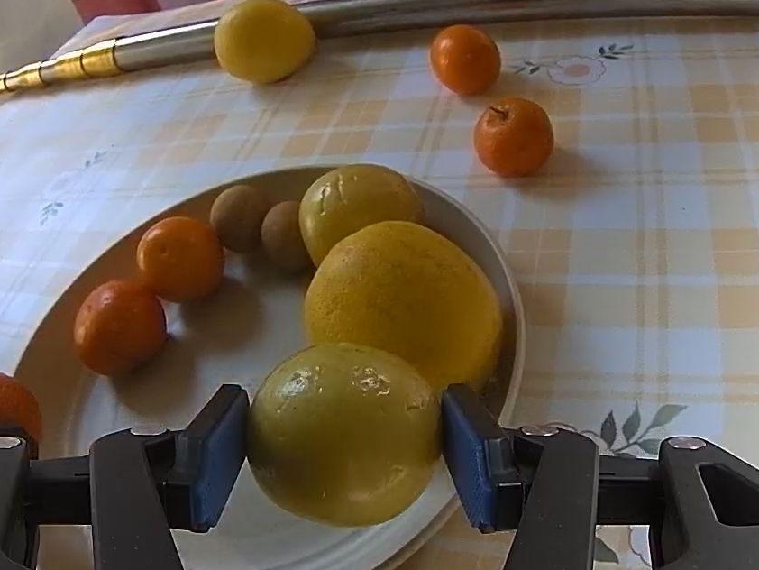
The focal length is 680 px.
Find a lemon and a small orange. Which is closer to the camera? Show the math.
Lemon: pixel (263, 37), depth ≈ 39.5 cm
Small orange: pixel (513, 135), depth ≈ 27.5 cm
Compare the depths: 27.5 < 39.5
Closer to the camera: small orange
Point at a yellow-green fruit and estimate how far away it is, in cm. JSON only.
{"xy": [342, 432], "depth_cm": 11.5}
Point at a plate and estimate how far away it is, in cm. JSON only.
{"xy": [233, 335], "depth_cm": 26.1}
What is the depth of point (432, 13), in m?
0.398
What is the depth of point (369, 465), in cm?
11.5
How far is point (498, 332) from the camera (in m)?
0.193
